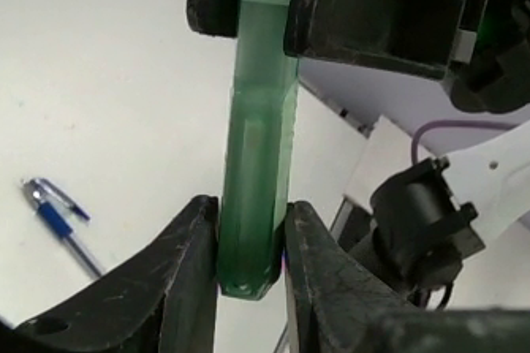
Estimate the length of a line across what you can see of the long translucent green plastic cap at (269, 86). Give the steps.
Physical span ≈ 1.3 cm
Endpoints: (233, 82), (296, 89)
Span in pixels = sqrt((296 - 233)^2 + (89 - 82)^2) = 63 px
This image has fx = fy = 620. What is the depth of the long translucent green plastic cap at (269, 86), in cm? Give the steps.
Distance = focal length * physical span / span in pixels = 620 * 1.3 / 63 = 12.8 cm
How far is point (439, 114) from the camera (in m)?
0.794
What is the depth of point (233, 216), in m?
0.127
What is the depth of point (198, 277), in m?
0.093
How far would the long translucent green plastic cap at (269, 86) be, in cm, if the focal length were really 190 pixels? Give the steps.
Distance = focal length * physical span / span in pixels = 190 * 1.3 / 63 = 3.9 cm
